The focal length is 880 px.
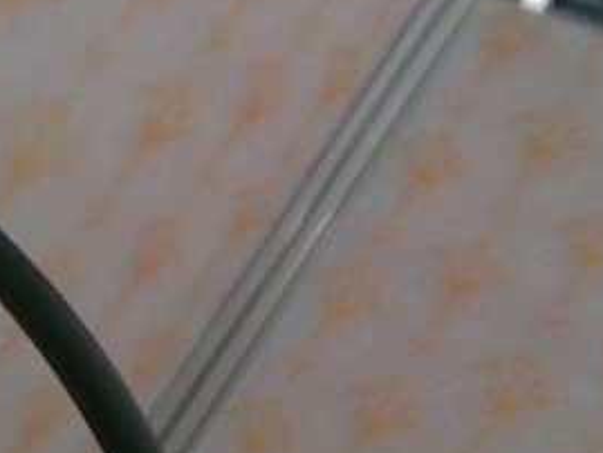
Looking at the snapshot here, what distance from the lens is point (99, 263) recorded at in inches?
20.78

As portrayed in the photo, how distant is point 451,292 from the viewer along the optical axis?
2.174ft

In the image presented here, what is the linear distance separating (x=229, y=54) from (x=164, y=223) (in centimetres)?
11.2

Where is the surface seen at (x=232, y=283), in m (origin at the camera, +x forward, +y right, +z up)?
(0.672, -0.053, -0.044)

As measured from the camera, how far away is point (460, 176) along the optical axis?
693 mm

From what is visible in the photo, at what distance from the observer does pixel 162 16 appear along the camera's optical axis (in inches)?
18.98

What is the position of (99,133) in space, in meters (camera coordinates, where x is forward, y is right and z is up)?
(0.479, -0.109, 0.049)

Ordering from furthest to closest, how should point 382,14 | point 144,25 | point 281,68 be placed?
point 382,14
point 281,68
point 144,25

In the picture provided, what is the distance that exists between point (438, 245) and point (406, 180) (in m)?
0.061

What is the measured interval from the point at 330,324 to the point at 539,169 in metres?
0.197

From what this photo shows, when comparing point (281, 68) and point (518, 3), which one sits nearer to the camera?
point (281, 68)

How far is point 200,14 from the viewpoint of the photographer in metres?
0.508

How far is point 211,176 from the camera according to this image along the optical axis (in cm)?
58.7

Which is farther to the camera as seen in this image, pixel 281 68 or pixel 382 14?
pixel 382 14

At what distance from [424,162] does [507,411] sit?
206mm

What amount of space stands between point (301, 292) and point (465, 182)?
6.02 inches

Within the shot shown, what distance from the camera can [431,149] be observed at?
70.7 cm

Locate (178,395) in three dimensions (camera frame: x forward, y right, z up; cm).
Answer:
(65.8, -9.3, -12.8)

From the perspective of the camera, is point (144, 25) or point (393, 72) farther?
point (393, 72)

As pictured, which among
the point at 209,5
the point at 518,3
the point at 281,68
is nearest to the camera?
the point at 209,5

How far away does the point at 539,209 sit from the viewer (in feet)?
2.189

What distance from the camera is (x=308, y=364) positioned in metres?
0.672

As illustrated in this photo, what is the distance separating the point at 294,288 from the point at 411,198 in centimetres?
11.5
